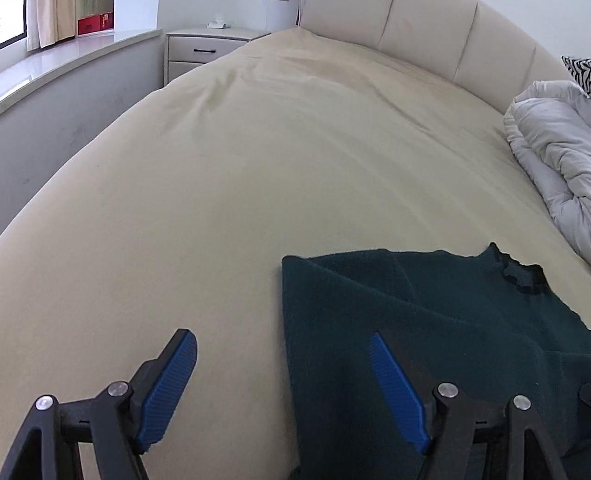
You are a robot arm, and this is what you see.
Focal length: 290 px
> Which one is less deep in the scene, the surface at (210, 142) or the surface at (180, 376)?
The surface at (180, 376)
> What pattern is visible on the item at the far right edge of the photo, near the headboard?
Black and white stripes.
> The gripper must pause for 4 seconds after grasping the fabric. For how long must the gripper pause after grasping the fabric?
4 seconds.
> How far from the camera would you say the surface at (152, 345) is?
127 mm
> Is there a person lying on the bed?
No.
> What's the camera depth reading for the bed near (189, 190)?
209 mm
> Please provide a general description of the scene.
The photo shows a bedroom with a bed covered in a plain beige sheet, on which a dark garment is spread out in the foreground. A pale padded headboard and a bunched light grey quilt are visible towards the right, while a window sill and a white cabinet stand beyond the bed on the left. Black gripper fingers with blue pads extend into view from the bottom of the photo.
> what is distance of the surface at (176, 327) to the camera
138 mm
